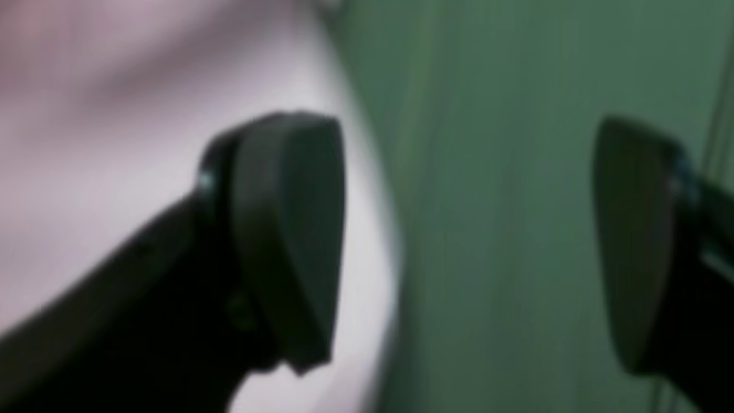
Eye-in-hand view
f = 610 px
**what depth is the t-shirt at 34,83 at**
Somewhere near 22.9 centimetres.

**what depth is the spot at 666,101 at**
Somewhere near 23.6 centimetres.

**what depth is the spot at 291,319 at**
Somewhere near 9.2 centimetres.

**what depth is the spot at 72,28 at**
Somewhere near 23.2 centimetres.

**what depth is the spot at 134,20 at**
Somewhere near 23.3 centimetres.

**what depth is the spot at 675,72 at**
Somewhere near 23.7 centimetres.

